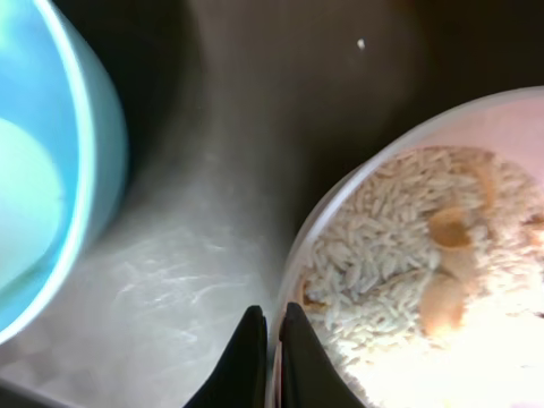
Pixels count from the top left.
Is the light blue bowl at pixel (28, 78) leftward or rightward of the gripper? Left, I think.
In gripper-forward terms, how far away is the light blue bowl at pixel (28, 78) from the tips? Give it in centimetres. Roughly 6.1cm.
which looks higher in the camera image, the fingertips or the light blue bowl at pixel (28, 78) The light blue bowl at pixel (28, 78) is higher in the camera image.
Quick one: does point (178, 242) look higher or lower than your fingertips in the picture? In the picture, point (178, 242) appears higher than the fingertips.
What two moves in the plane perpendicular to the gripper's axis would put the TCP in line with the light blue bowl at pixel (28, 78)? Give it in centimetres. Shift 8.3cm to the left and 5.8cm up.
